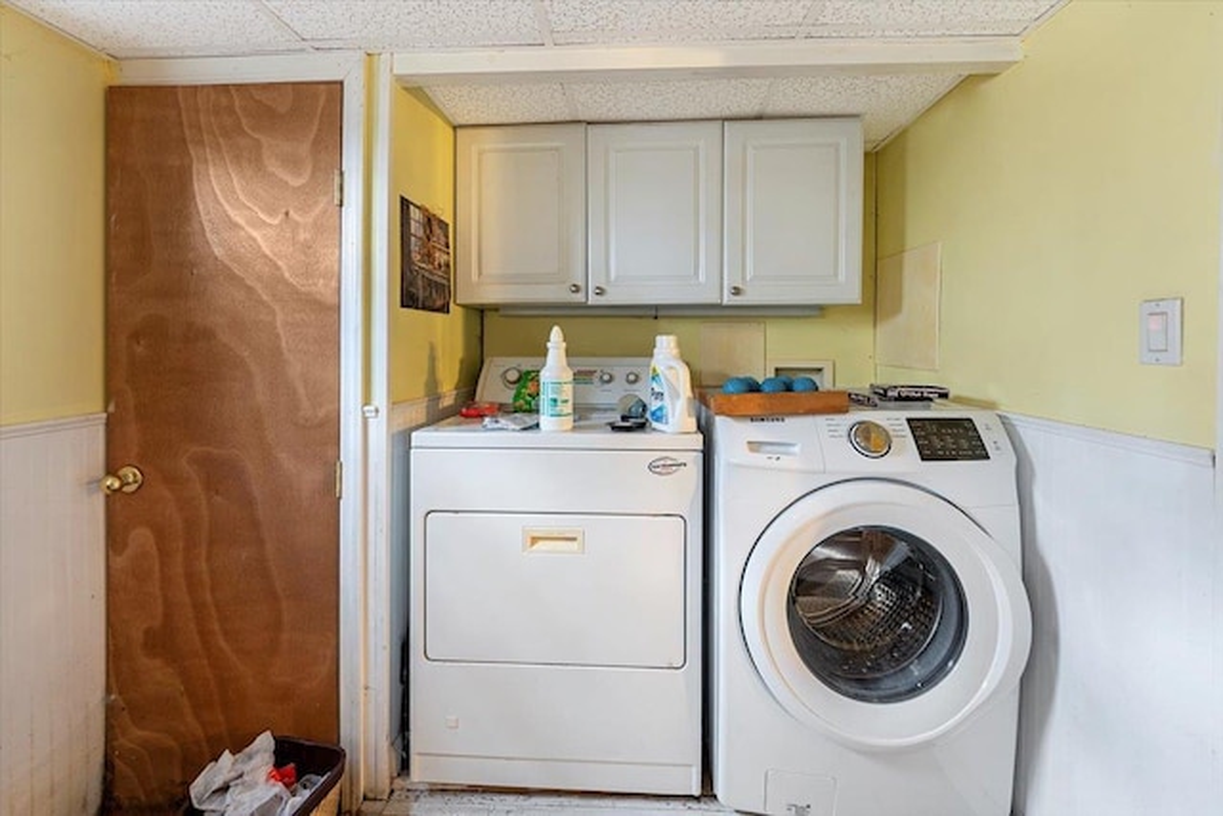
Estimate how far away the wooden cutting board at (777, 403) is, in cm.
149.9
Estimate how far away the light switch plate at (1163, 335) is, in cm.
109.6
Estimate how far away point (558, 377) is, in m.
1.605
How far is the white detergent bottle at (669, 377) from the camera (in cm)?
160.4
